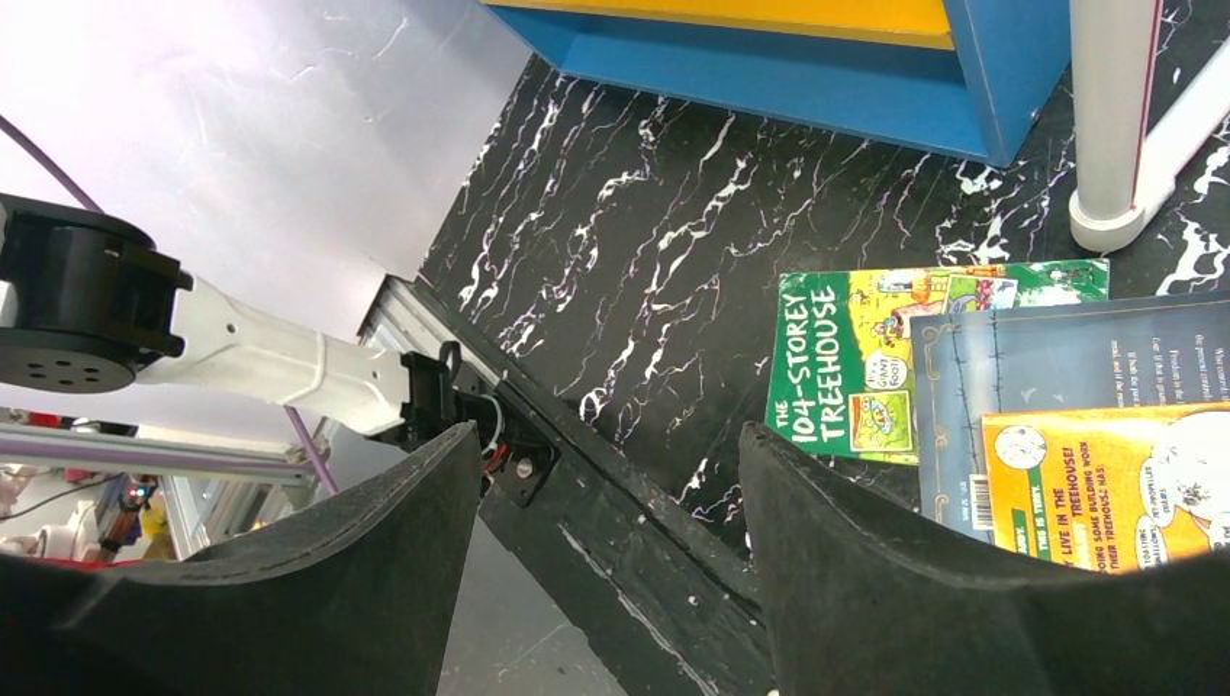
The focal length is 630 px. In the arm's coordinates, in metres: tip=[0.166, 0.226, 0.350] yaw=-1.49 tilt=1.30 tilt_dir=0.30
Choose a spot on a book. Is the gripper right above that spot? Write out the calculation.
Book: pixel (839, 409)
Where the gripper would land: (923, 522)
Gap right in the image: about -0.036 m
Gap up in the image: about 0.076 m
Image right, in the arm's axes = (cos(yaw), sin(yaw)) = (cos(-1.49), sin(-1.49)) = (0.081, -0.997)
Image up, in the arm's axes = (-sin(yaw), cos(yaw)) = (0.997, 0.081)
Move = gap right * image right + gap up * image up = -0.036 * (0.081, -0.997) + 0.076 * (0.997, 0.081) = (0.073, 0.042) m
Target = tip + move = (0.166, 0.226) + (0.073, 0.042) = (0.239, 0.268) m
Distance to move = sqrt(0.073^2 + 0.042^2) = 0.084 m
Lined up (within 0.02 m)? 0.084 >= 0.02, so no
